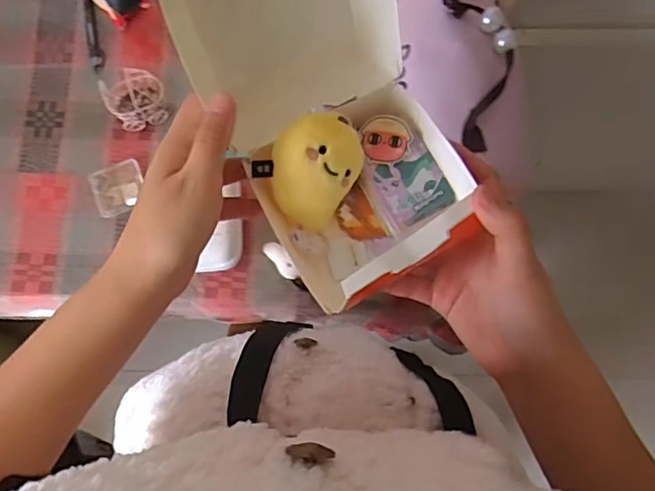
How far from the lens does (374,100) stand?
36.0 centimetres

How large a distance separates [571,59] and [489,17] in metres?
0.681

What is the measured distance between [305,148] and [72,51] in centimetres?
56.3

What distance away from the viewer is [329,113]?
1.110 feet

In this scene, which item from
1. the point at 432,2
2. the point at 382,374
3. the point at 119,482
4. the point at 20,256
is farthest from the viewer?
the point at 20,256

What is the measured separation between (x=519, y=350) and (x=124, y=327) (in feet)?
0.734

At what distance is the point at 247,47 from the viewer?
329 millimetres

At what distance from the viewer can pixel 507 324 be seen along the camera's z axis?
1.025 feet

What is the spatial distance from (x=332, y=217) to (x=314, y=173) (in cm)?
3.9

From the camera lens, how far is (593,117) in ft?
3.753

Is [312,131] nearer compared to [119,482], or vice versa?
[119,482]

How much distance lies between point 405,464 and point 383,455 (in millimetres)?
12

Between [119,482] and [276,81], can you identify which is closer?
[119,482]

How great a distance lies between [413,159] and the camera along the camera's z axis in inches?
14.07

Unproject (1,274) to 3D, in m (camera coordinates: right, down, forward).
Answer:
(-0.399, 0.036, 0.669)

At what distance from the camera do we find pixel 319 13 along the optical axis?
0.338 metres

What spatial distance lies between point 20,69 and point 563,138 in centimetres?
107.2

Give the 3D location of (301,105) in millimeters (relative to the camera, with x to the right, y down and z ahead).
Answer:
(-17, -93, 360)

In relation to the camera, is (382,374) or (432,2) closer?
(382,374)

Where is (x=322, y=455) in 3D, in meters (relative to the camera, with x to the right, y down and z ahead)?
(-0.002, 0.087, 0.225)

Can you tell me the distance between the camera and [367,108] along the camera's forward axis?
361mm

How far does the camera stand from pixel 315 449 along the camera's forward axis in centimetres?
22.5

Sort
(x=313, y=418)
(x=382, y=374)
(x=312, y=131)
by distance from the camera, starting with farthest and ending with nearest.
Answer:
(x=382, y=374) → (x=313, y=418) → (x=312, y=131)
